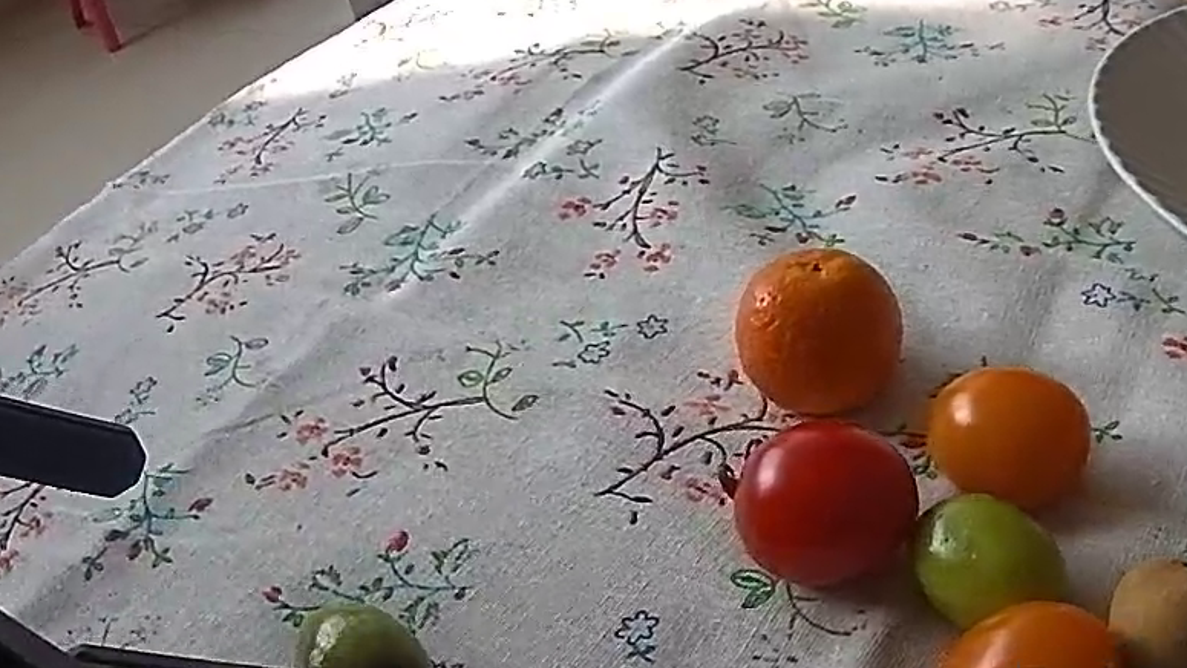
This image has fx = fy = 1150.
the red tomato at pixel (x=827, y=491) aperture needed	38 mm.
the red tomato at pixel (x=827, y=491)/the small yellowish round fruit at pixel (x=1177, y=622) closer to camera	The small yellowish round fruit.
